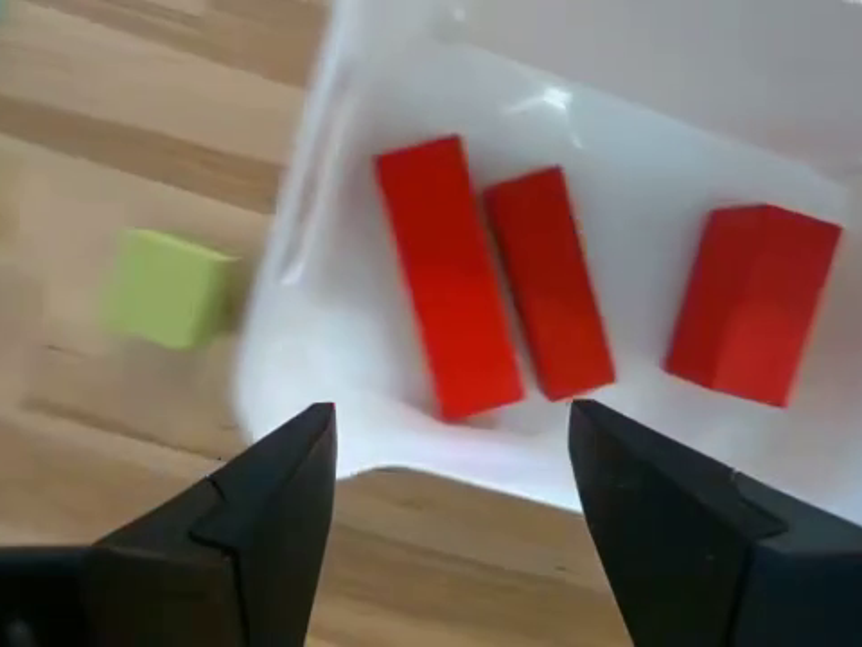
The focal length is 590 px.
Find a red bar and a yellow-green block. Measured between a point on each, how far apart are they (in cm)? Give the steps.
Red bar: at (527, 200), depth: about 19.7 cm
Yellow-green block: at (167, 295), depth: about 18.1 cm
Offset in the image plane: about 11.9 cm
Depth offset = 19.7 - 18.1 = 1.6 cm
Straight-line distance = sqrt(offset in the image plane^2 + depth offset^2) = sqrt(11.9^2 + 1.6^2) = 12.0 cm
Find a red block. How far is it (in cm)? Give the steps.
Pixel: (765, 252)
Opposite edges: (723, 390), (779, 210)
Size in the image = sqrt((779 - 723)^2 + (390 - 210)^2) = 189 px
Actual size: about 6.2 cm
Distance from the camera = focal length * actual size / size in the image = 590 * 6.2 / 189 = 19.4 cm
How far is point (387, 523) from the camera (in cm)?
23.1
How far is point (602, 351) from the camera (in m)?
0.203
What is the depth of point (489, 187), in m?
0.202
